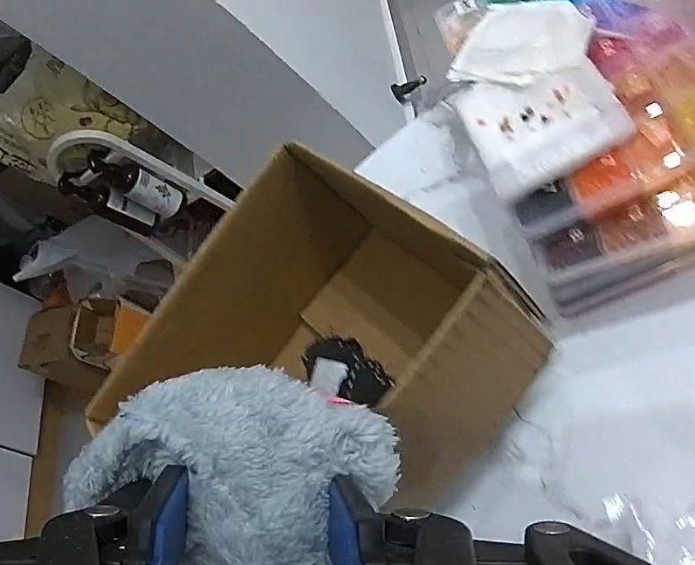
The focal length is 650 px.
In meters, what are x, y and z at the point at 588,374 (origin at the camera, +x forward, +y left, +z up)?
(0.308, -0.122, -0.044)

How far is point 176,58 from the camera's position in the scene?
917mm

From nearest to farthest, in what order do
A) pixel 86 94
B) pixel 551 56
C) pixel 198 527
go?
pixel 198 527, pixel 551 56, pixel 86 94

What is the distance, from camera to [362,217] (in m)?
0.406

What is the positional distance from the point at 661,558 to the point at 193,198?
1.058m

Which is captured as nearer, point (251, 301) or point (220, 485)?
point (220, 485)

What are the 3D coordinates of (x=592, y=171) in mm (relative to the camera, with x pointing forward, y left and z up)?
(285, -114, 52)

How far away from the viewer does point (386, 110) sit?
1.280m

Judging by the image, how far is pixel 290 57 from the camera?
98.2 centimetres

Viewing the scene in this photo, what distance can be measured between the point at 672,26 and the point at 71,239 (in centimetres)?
138.9

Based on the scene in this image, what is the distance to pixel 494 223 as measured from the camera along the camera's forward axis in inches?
14.94

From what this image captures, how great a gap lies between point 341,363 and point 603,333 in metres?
0.144

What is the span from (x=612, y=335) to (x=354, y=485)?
22.3 cm

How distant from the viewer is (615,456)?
28.2cm

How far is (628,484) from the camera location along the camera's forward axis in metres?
0.274

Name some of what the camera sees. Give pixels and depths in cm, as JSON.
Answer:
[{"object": "box stand stacked colourful cases", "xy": [651, 162], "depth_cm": 27.1}]

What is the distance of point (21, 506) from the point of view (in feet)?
5.086

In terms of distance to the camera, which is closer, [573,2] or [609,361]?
[609,361]
